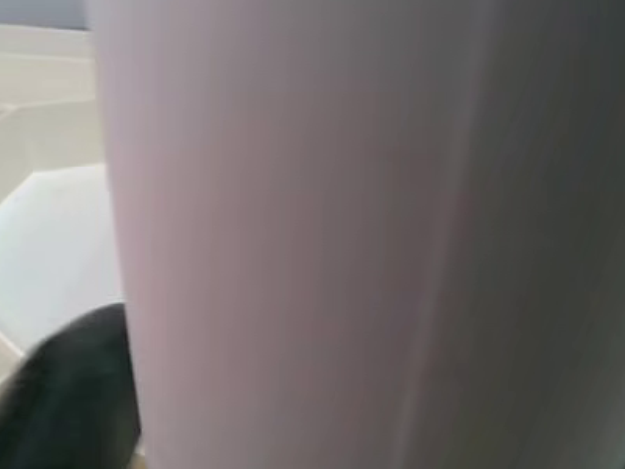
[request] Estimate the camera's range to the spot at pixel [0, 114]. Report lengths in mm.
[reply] Maybe 267 millimeters.
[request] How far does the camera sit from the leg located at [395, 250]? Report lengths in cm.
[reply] It's about 5.0 centimeters away.
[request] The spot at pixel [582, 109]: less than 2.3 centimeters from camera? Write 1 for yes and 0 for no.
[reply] 0
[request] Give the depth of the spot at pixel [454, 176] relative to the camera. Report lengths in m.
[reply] It's about 0.048 meters away.
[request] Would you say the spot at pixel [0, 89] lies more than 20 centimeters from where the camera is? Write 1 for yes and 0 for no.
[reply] 1
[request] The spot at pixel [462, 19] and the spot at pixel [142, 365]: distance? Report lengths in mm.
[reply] Roughly 43 millimeters.
